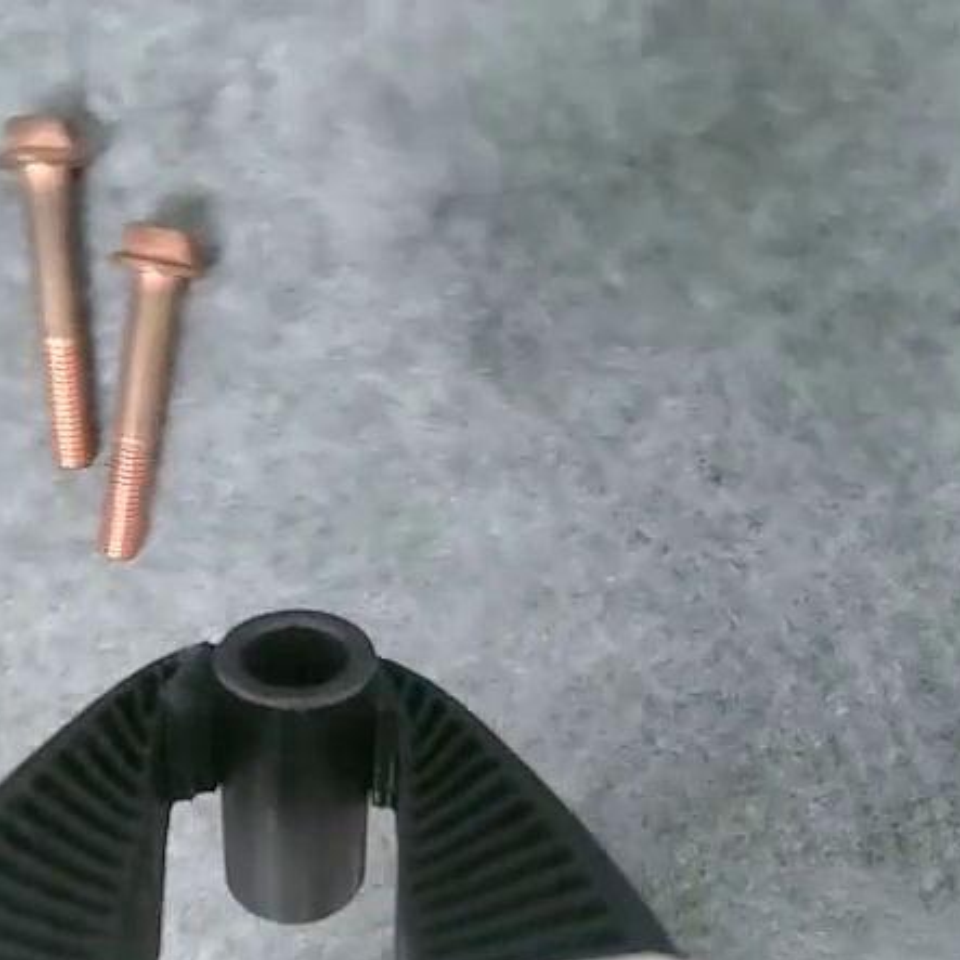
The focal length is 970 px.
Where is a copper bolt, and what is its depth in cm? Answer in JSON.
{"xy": [42, 150], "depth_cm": 20.5}
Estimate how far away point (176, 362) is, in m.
0.22
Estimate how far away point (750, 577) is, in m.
0.21
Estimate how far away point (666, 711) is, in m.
0.22
